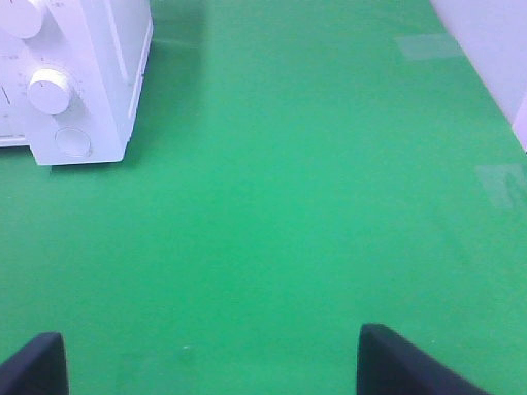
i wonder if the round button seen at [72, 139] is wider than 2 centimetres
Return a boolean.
true

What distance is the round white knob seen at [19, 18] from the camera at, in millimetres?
The round white knob seen at [19, 18] sits about 403 millimetres away.

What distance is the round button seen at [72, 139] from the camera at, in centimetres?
Around 51.1 centimetres.

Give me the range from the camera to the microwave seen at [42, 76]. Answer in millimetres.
The depth is 448 millimetres.

